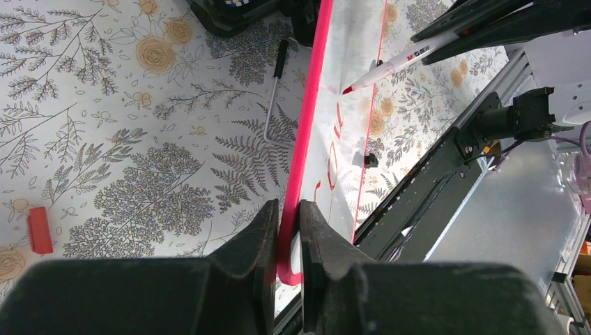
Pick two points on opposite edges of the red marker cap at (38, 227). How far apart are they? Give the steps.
Physical size ≈ 4.1 cm
Opposite edges: (35, 208), (43, 253)
Size in the image = √((43 - 35)² + (253 - 208)²) = 46 px
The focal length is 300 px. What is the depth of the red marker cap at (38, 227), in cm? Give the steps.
Distance = focal length × physical size / size in the image = 300 × 4.1 / 46 = 26.7 cm
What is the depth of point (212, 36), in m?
0.360
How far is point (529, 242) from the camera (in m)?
0.707
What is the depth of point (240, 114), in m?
0.371
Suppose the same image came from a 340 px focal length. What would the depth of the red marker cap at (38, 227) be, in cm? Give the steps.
Distance = focal length × physical size / size in the image = 340 × 4.1 / 46 = 30.3 cm
